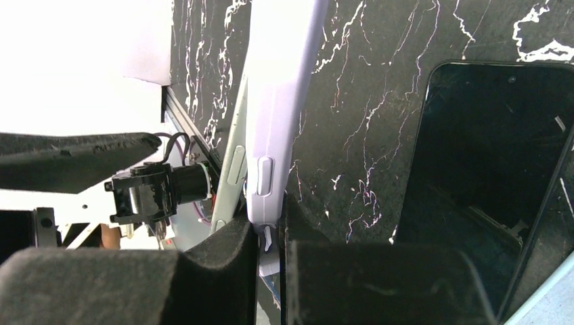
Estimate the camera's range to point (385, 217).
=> Its depth is about 0.220 m.
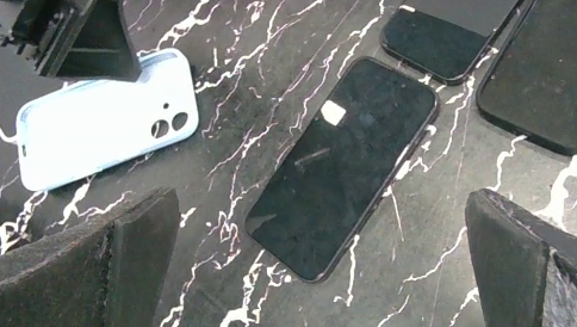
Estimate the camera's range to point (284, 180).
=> Its depth is about 0.354 m.
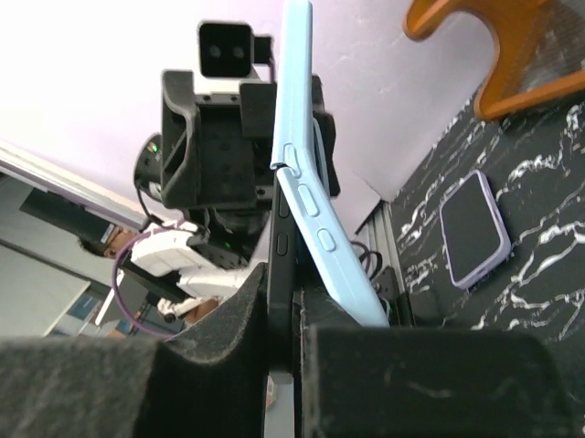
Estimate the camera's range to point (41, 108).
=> Its depth is about 0.730 m.
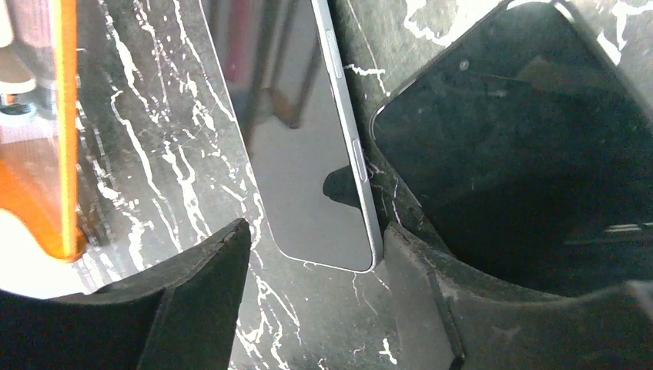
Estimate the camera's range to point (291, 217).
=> Its depth is about 0.177 m.
